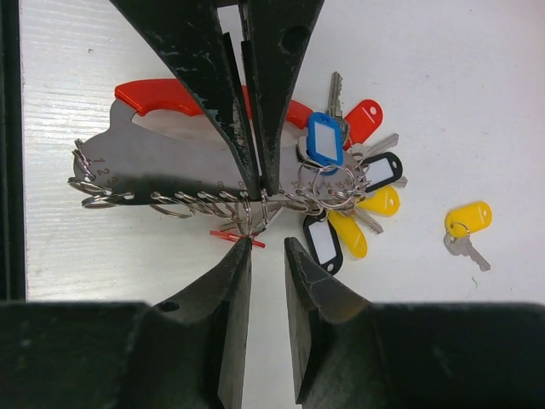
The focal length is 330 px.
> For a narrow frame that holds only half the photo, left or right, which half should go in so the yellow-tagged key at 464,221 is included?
right
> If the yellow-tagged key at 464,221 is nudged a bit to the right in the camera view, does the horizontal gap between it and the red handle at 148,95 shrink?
no
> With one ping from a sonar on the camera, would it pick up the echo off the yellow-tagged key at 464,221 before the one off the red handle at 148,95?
no
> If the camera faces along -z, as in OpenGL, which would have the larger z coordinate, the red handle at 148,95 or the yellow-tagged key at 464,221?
the red handle
